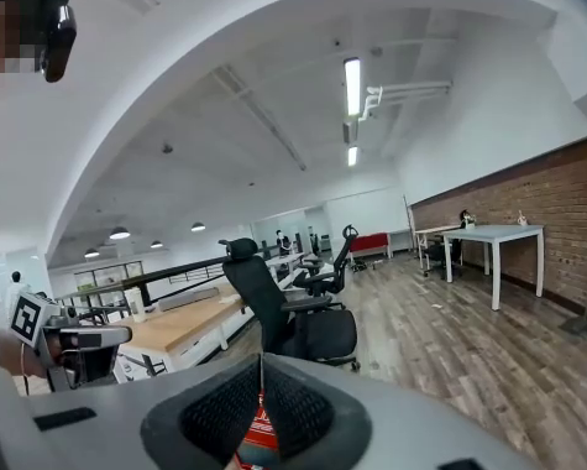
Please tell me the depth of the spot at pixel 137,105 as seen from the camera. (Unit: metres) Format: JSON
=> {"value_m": 0.89}
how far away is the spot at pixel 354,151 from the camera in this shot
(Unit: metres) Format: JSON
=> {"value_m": 4.46}
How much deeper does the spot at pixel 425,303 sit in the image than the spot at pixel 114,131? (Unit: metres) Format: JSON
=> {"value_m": 1.05}
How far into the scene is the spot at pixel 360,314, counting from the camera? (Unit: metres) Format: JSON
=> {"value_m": 2.14}
